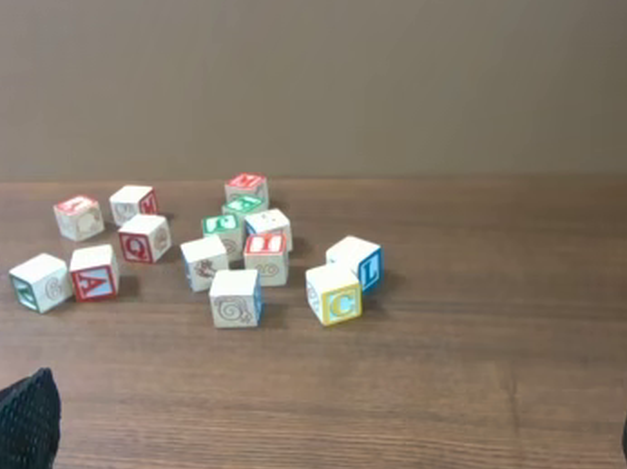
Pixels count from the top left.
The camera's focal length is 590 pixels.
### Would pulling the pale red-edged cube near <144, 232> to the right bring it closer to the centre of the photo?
yes

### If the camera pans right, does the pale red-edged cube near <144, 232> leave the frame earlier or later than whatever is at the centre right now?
earlier

